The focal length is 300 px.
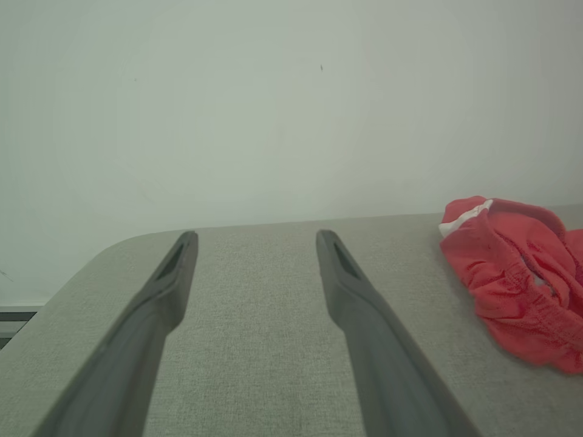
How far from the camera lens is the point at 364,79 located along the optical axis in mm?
587

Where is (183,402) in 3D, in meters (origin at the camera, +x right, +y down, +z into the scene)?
(-0.086, 0.148, 0.218)

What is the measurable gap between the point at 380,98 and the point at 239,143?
28.9 centimetres

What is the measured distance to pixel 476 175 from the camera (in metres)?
0.67

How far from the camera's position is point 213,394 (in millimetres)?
224

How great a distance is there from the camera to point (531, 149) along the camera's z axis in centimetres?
65.8

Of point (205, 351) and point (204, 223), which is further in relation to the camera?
point (204, 223)

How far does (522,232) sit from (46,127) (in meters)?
0.82

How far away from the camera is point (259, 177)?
64.1 centimetres

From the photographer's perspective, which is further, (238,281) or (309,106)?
(309,106)

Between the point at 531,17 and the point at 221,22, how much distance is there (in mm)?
560

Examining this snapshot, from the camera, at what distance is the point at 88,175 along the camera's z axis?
61.2cm

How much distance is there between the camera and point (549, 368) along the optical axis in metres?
0.24

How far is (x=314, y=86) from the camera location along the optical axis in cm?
58.5

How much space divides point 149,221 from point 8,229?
38.3 cm

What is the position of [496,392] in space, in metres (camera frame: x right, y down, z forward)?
(0.152, 0.130, 0.226)

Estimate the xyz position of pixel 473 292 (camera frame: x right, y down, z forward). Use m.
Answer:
(0.165, 0.068, 0.284)

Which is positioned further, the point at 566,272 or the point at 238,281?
the point at 238,281

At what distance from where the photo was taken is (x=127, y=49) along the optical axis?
1.753 feet

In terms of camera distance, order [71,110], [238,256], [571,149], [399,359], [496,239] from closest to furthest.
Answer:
[399,359] < [496,239] < [238,256] < [71,110] < [571,149]

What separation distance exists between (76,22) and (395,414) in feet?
2.45

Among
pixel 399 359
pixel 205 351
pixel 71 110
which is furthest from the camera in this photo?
pixel 71 110

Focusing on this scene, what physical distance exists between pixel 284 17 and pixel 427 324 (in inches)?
21.49
